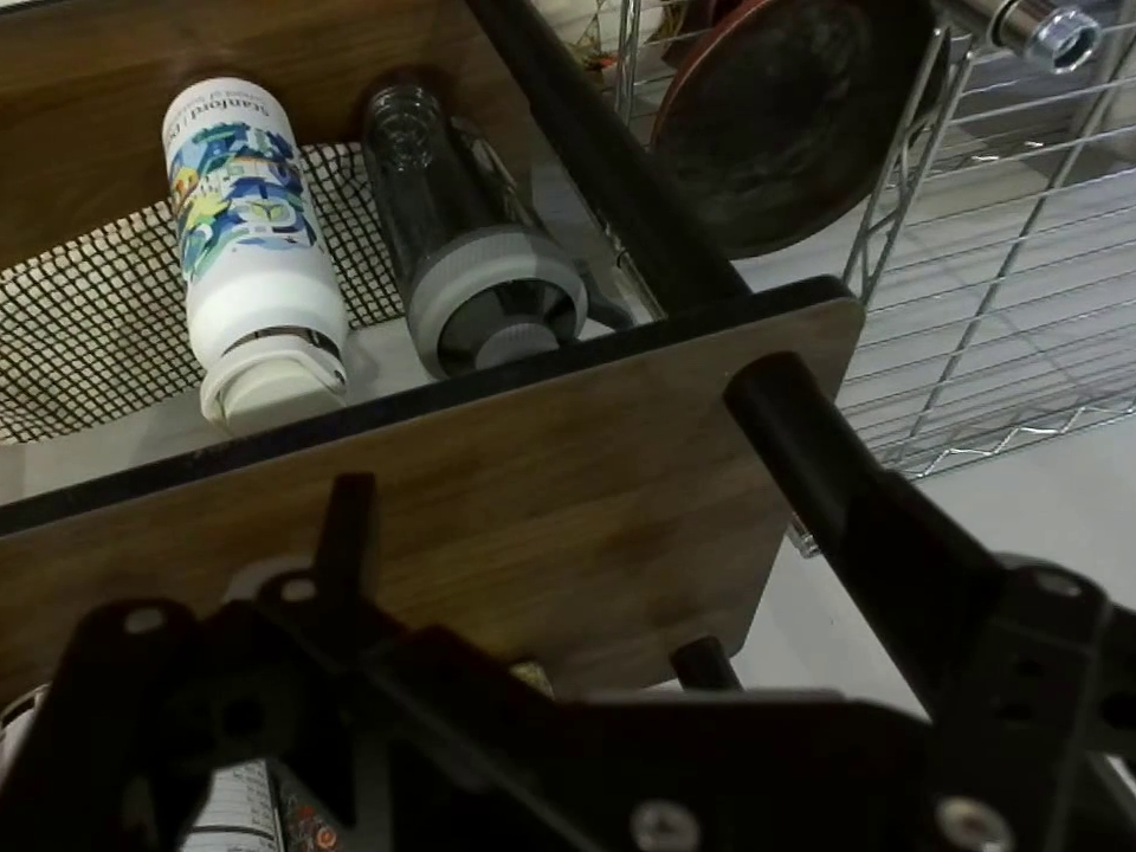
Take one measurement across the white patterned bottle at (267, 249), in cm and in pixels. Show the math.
True size ≈ 6.9 cm
Endpoints: (181, 265), (320, 240)
Size in the image = √((320 - 181)² + (265 - 240)²) = 141 px
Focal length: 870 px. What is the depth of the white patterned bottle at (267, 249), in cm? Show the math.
Depth = focal length · true size / size in the image = 870 · 6.9 / 141 = 42.6 cm
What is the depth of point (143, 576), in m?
0.287
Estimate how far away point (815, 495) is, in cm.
26.9
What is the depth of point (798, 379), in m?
0.288
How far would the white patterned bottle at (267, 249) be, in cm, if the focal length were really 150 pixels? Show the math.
Depth = focal length · true size / size in the image = 150 · 6.9 / 141 = 7.3 cm
